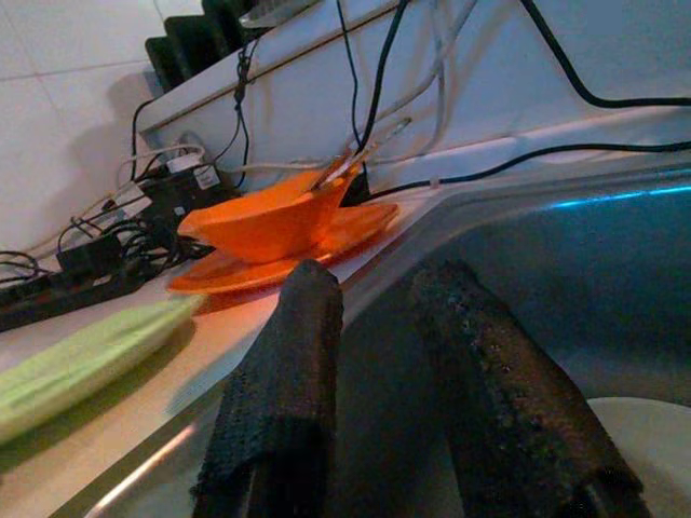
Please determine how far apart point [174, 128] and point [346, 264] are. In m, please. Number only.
0.574
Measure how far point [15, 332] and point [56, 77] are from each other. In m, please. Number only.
0.459
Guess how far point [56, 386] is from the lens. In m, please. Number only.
0.245
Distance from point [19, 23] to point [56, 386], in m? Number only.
0.749
